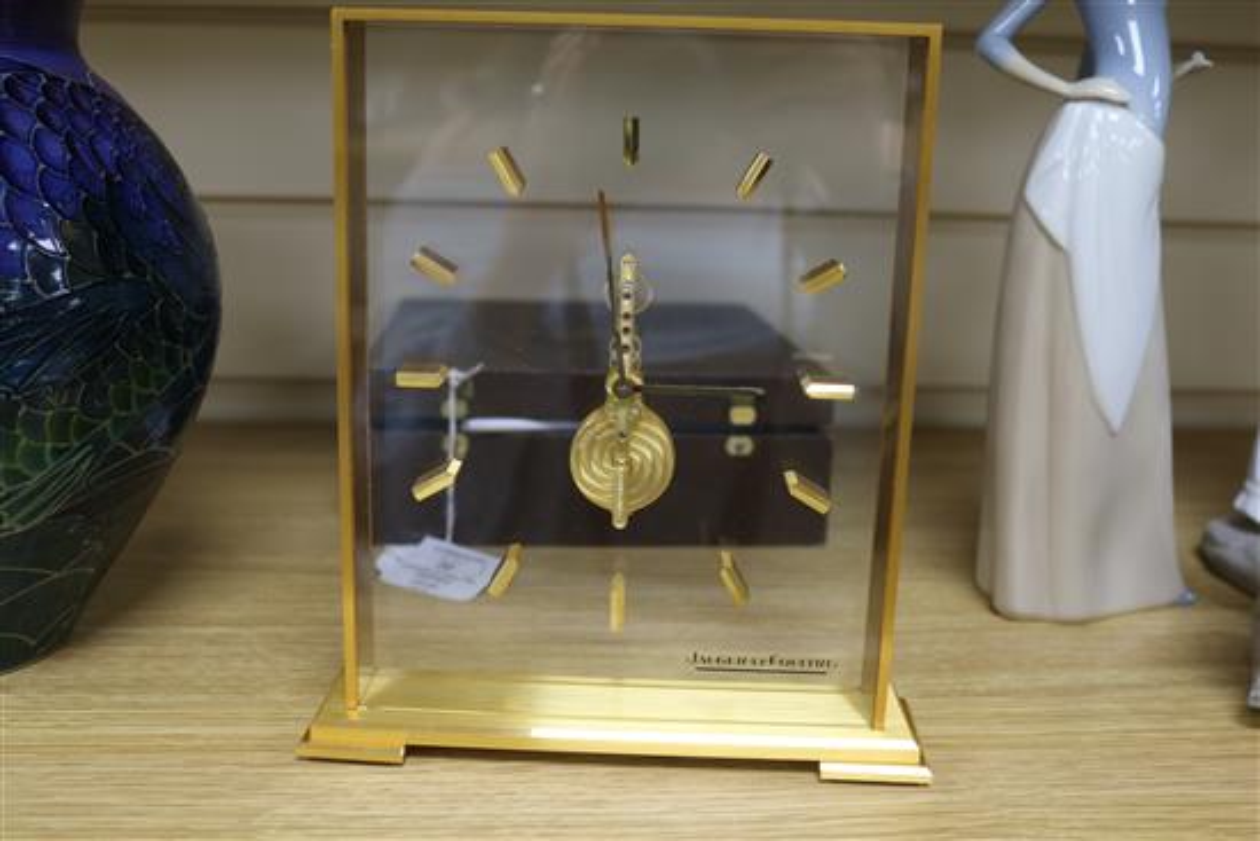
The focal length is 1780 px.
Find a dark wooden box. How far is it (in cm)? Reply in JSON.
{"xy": [553, 406], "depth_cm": 58.6}
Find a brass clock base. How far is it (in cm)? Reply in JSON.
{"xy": [619, 732], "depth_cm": 48.6}
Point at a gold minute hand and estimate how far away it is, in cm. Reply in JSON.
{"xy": [612, 296], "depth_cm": 50.7}
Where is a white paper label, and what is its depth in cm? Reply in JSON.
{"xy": [438, 569], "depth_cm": 54.6}
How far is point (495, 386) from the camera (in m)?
0.588
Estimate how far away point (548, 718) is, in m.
0.491
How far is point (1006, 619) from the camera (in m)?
0.568
